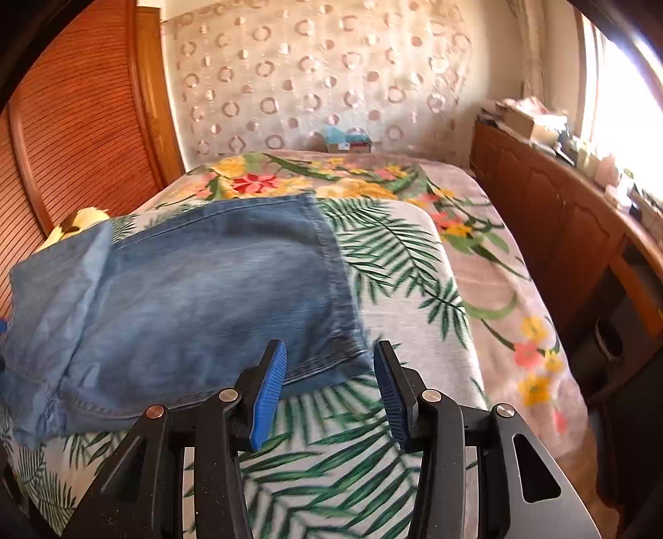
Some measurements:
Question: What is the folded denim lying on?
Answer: The denim is lying on a bed covered with leaf- and flower-printed fabric.

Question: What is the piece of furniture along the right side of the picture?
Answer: It is a reddish-brown wooden cabinet with a long countertop.

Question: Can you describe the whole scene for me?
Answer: A two-fingered black gripper with blue pads reaches over a bed in a bedroom, where a piece of blue denim is spread out. The bedding is printed with green leaves and colourful flowers, and a pale curtain or panel with a circle pattern hangs at the back. Wooden furniture stands on the right beside a bright window, and ribbed reddish wood is on the left.

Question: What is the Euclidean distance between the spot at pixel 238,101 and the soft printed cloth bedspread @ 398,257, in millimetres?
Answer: 1959

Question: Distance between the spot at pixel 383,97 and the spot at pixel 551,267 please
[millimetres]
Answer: 1472

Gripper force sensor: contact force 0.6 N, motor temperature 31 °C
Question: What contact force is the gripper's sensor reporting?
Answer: The sensor is reporting a contact force of 0.6 N.

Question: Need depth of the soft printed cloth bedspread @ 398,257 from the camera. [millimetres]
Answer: 275

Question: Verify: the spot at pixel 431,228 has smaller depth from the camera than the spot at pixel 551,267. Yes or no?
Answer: yes

